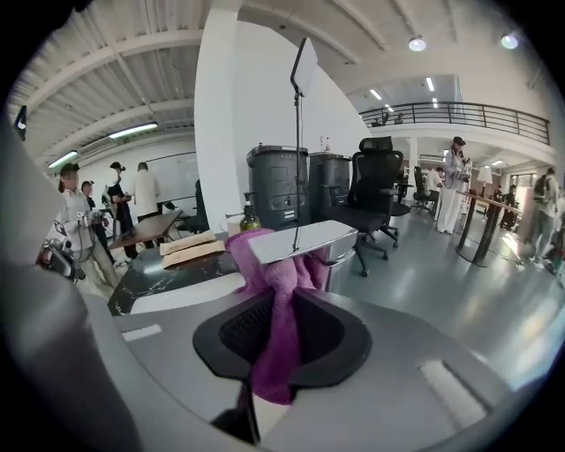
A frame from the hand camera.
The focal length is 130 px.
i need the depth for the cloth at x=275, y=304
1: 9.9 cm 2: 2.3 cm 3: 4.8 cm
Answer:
1
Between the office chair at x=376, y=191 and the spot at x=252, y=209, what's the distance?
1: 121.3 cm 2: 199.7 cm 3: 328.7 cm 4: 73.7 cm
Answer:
1
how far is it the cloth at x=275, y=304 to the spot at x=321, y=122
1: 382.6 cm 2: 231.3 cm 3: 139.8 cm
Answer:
2
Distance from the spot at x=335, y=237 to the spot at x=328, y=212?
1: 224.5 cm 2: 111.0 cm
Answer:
2
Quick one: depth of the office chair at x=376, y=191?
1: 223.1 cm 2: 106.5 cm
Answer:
2
